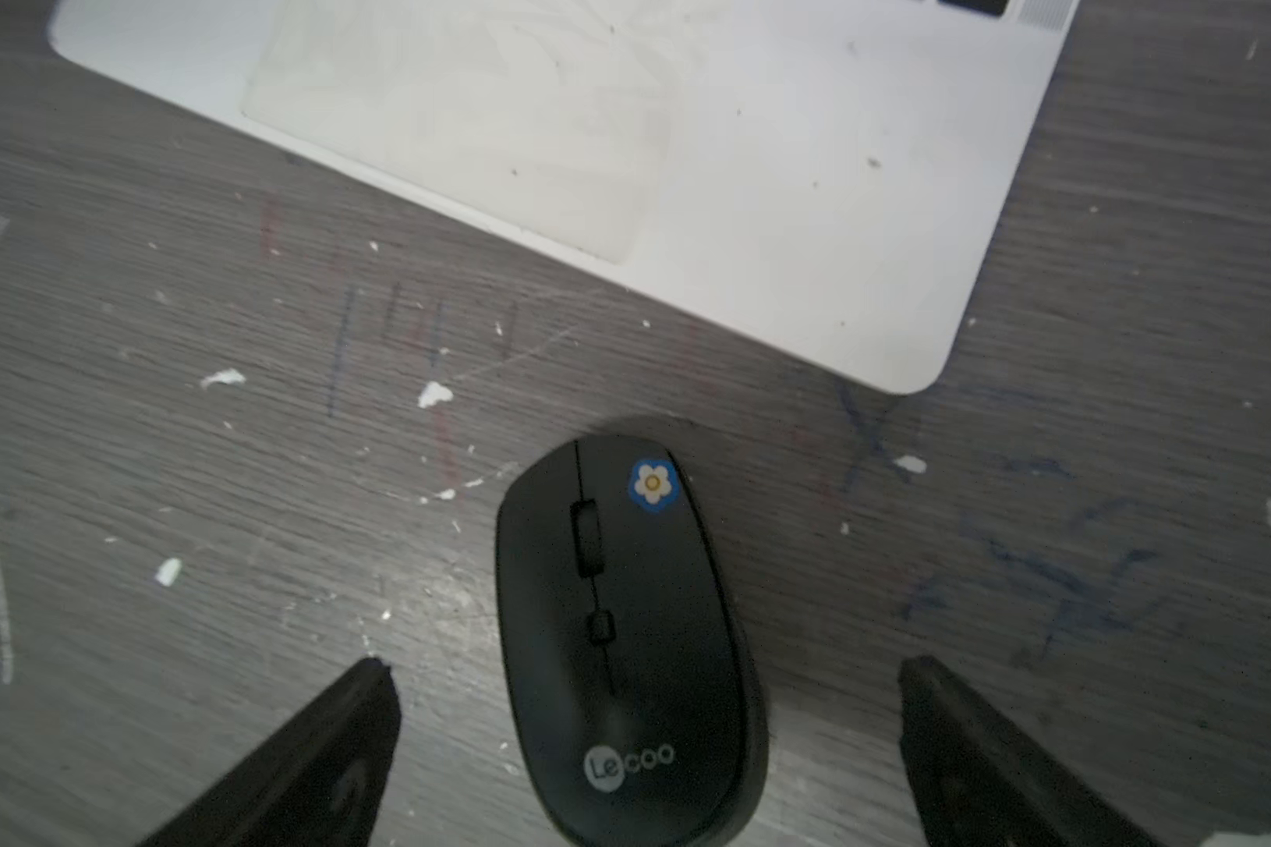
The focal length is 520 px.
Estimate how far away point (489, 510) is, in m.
0.154
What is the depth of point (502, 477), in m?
0.154
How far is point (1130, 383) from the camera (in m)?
0.133
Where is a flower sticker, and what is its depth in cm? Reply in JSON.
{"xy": [655, 478], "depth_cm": 12.8}
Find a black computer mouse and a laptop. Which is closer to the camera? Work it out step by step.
Black computer mouse: at (639, 712), depth: about 11.8 cm
Laptop: at (727, 104), depth: about 14.6 cm
Comparison: 11.8 < 14.6
Closer: black computer mouse
